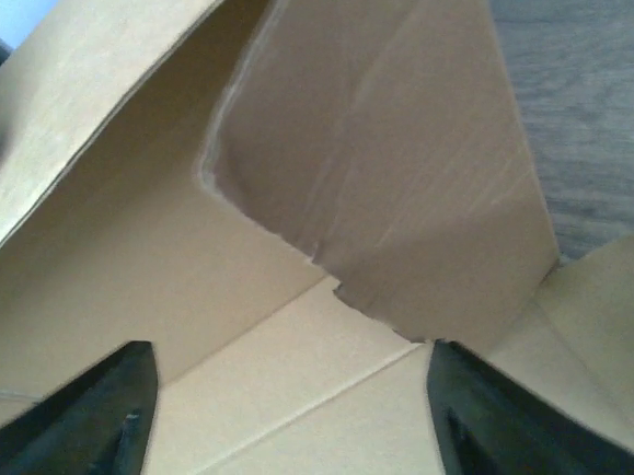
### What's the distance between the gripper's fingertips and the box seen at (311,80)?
approx. 6.3 cm

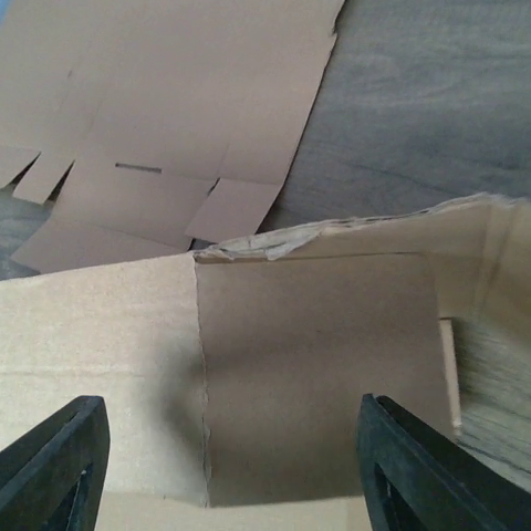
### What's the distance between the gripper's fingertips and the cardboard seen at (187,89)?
approx. 35.8 cm

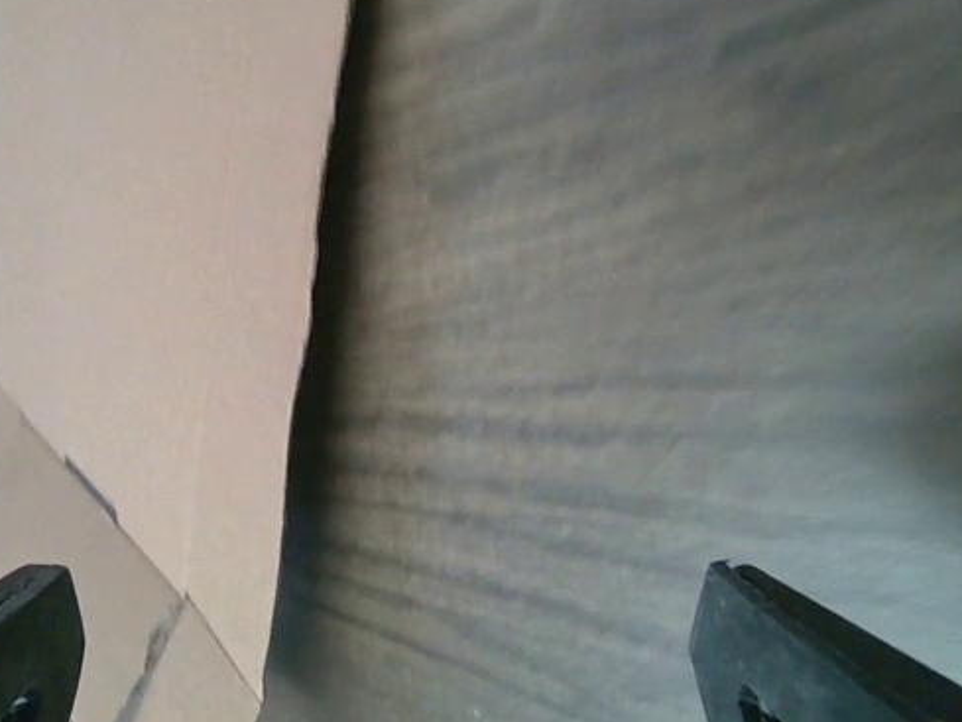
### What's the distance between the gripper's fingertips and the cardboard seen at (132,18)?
approx. 28.0 cm

